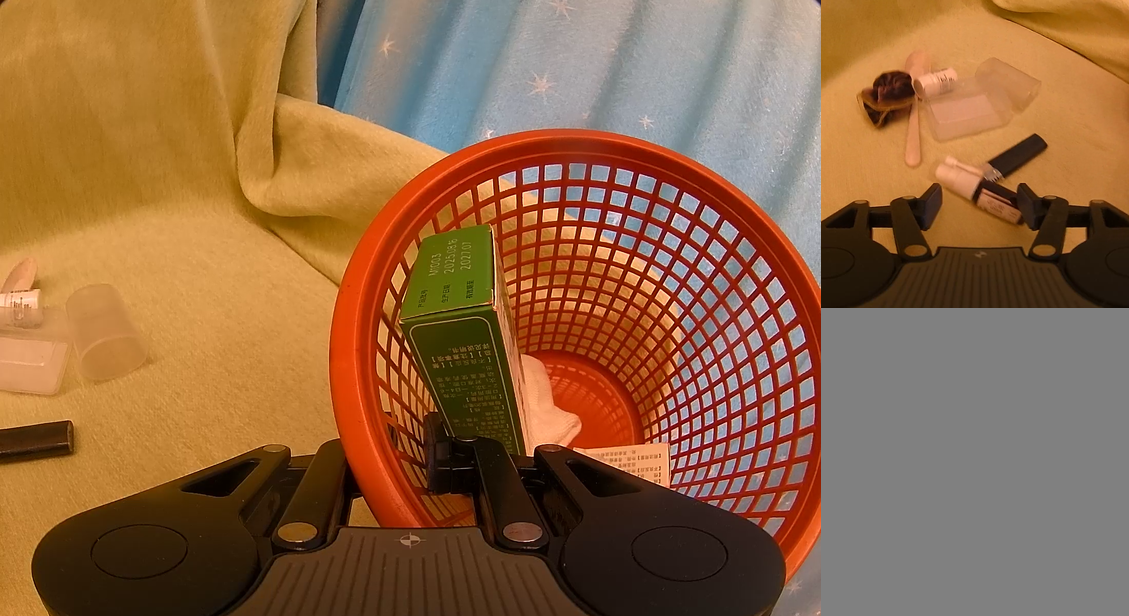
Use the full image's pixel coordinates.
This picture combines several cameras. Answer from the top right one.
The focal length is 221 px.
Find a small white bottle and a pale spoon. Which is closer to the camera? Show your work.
Small white bottle: pixel (936, 82), depth ≈ 23.6 cm
Pale spoon: pixel (912, 135), depth ≈ 21.4 cm
Depths: 21.4 < 23.6
Closer: pale spoon
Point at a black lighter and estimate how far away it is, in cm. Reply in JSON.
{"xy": [1018, 156], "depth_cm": 21.3}
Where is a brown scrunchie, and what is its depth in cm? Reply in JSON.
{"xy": [887, 95], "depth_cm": 19.7}
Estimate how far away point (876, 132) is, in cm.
21.2
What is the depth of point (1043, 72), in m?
0.330
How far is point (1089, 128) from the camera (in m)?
0.266
